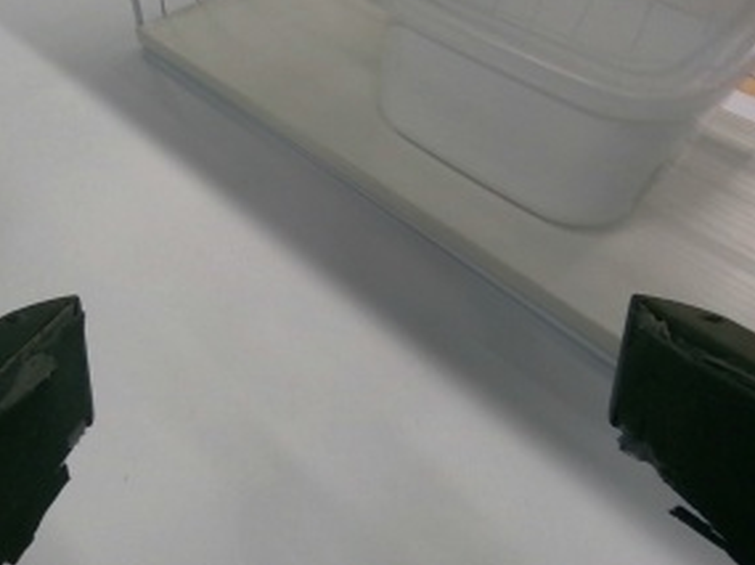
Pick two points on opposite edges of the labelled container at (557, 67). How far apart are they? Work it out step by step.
True span ≈ 12.1 cm
Opposite edges: (380, 96), (721, 96)
Apparent span = 721 - 380 = 341 px
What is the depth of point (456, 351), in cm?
20.6
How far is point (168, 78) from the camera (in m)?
0.311
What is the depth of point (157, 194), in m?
0.257
